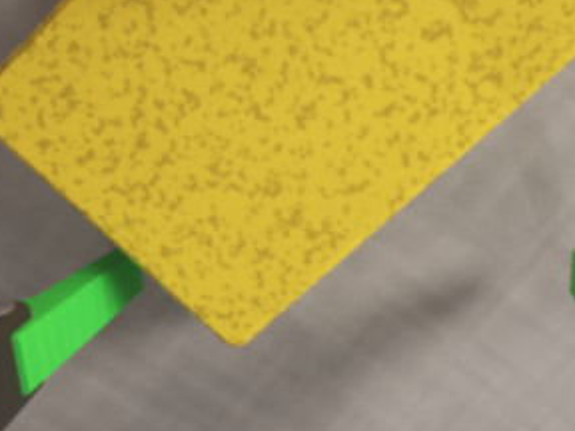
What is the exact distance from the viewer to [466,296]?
0.13 metres

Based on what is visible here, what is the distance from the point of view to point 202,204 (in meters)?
0.10

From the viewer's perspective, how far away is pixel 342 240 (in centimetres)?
10.0

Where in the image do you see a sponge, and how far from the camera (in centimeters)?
[310,20], 8.9 centimeters

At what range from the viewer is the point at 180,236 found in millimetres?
104
